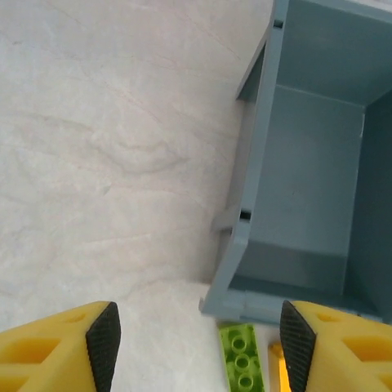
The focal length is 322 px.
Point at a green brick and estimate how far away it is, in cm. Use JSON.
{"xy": [241, 359], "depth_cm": 27.9}
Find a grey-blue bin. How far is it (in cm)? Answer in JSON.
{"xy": [349, 163], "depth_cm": 33.0}
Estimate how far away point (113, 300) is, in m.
0.293
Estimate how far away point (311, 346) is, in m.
0.070
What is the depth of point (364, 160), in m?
0.317
